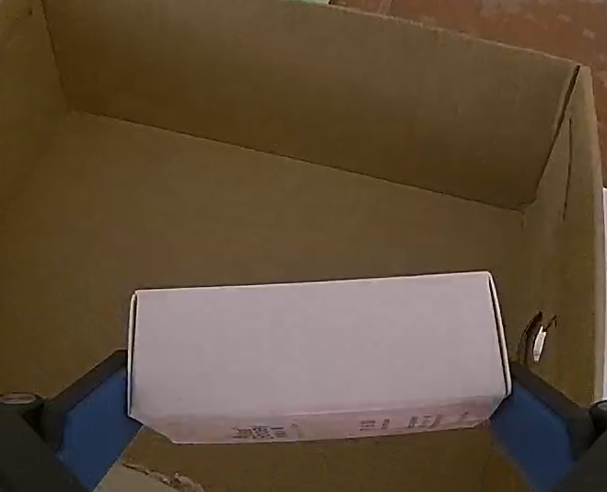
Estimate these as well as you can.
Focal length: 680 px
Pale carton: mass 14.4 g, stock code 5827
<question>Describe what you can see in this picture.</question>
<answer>A gripper with blue and black fingers is holding a pale pink rectangular carton over the inside of an open brown cardboard box.</answer>
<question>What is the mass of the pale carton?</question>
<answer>The pale carton has a mass of 14.4 g.</answer>
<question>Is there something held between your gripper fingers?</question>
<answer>Yes, there is.</answer>
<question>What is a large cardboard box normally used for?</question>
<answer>It is normally used for storing, packing or shipping things.</answer>
<question>Need depth of the open brown cardboard box at (x=271, y=203) from the camera. Reply in plain English.</question>
<answer>The depth of the open brown cardboard box at (x=271, y=203) is 36.3 centimetres.</answer>
